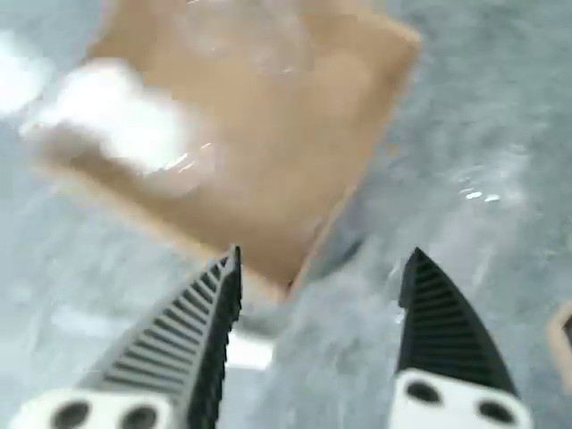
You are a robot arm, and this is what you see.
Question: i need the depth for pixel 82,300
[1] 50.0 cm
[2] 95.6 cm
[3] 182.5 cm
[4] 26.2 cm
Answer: 4

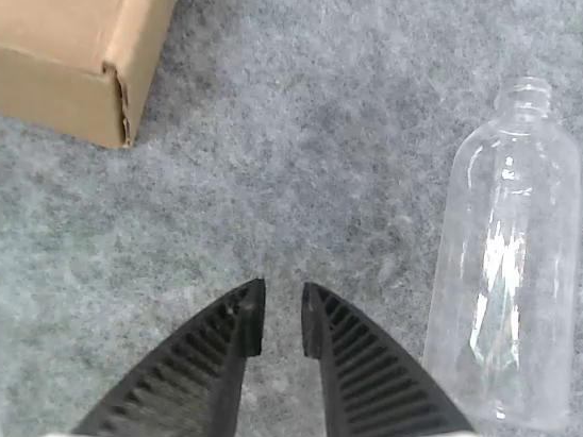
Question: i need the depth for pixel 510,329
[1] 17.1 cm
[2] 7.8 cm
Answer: 1

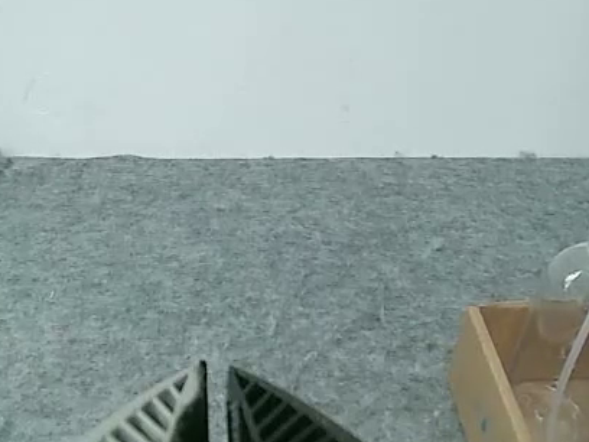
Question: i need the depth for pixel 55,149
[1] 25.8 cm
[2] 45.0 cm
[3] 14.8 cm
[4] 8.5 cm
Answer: 2

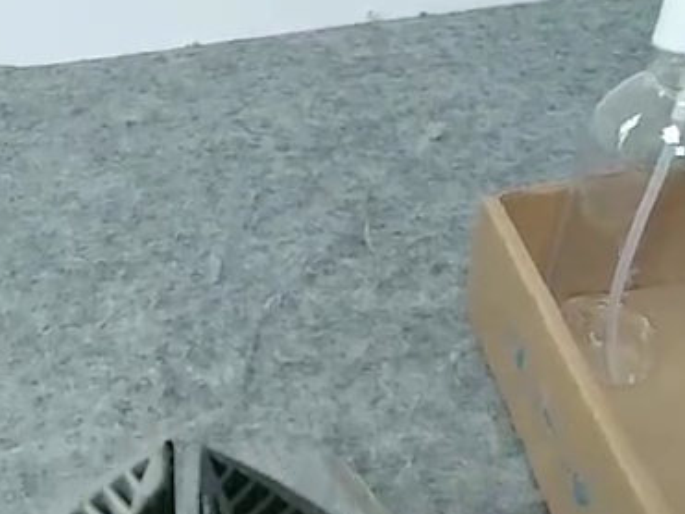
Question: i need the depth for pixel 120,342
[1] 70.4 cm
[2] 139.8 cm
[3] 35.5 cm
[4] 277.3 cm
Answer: 3

